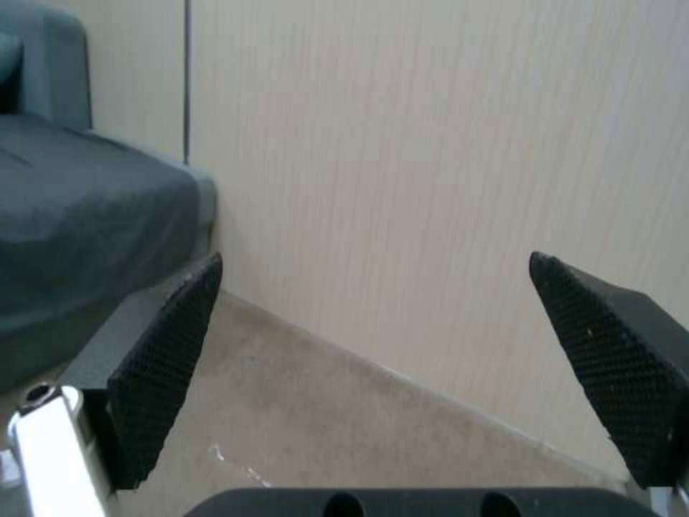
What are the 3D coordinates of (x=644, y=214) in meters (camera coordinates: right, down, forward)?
(0.577, -0.064, 0.669)

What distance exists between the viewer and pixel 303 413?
31.55 inches

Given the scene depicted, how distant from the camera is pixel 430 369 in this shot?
931mm

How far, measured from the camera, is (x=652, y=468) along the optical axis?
0.078 meters

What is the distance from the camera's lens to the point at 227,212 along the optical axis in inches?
43.38

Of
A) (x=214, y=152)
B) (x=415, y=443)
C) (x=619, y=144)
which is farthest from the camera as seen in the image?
(x=214, y=152)

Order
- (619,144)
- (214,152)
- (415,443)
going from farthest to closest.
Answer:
1. (214,152)
2. (415,443)
3. (619,144)

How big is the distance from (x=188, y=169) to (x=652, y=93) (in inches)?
43.83

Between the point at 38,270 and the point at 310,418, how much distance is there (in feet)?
1.899

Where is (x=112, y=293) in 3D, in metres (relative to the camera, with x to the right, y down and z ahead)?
(-0.546, 0.061, 0.810)

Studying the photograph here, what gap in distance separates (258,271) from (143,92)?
0.575m

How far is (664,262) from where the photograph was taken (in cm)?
67.3

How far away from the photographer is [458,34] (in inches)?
28.67

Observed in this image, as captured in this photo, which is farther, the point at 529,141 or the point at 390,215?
the point at 390,215

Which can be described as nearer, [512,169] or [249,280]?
[512,169]

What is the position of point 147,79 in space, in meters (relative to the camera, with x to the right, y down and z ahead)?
(-0.631, -0.427, 1.103)

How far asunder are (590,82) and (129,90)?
4.215 ft

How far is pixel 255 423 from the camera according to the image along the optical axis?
0.752 metres

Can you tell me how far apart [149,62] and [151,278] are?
53.7 cm

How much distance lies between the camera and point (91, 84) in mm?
1210

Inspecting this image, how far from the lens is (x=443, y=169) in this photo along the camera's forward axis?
806mm

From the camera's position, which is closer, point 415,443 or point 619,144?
point 619,144

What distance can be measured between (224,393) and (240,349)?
147mm
